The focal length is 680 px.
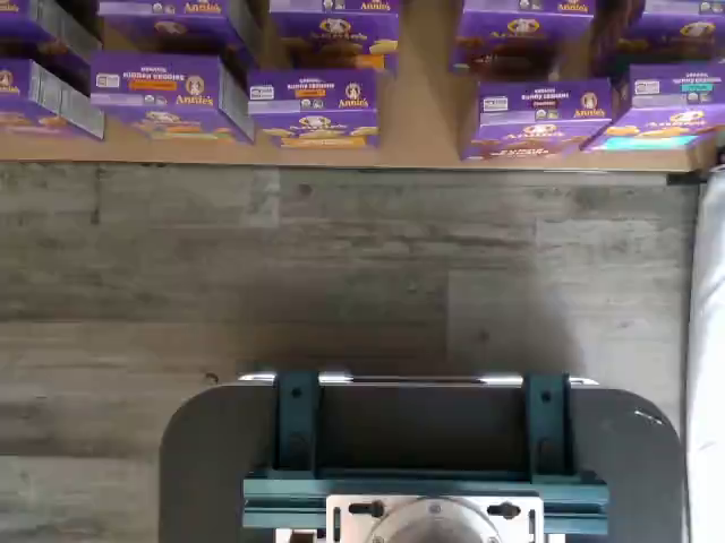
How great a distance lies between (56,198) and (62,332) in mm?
197

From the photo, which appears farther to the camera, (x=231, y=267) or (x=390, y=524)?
(x=231, y=267)

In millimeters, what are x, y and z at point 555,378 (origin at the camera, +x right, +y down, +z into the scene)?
(172, 89, 641)

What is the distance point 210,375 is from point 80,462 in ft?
0.76

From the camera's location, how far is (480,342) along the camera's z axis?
0.99m

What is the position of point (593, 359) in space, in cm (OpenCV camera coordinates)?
(31.8, 10.8, 98.6)

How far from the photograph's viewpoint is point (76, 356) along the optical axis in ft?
3.32

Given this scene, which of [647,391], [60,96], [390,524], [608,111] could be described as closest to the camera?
[390,524]

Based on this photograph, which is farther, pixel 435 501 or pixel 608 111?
pixel 608 111

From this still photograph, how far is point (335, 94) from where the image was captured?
71.8 centimetres

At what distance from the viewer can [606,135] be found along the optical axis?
0.82 metres

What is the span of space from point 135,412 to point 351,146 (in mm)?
503

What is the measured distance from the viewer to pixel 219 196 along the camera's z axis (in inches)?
39.42

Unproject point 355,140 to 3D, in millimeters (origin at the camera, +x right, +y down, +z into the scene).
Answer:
(-21, -181, 865)

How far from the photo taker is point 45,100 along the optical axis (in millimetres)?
770

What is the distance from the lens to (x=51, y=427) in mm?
1015

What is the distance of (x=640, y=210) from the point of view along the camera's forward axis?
3.206 ft

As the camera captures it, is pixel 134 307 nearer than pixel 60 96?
No

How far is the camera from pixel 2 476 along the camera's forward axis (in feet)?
3.35

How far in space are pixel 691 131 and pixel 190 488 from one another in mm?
683

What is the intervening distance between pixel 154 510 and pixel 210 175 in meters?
0.50

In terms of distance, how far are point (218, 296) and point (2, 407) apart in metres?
0.36

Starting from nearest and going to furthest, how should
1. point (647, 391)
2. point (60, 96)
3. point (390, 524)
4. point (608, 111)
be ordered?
point (390, 524) < point (608, 111) < point (60, 96) < point (647, 391)
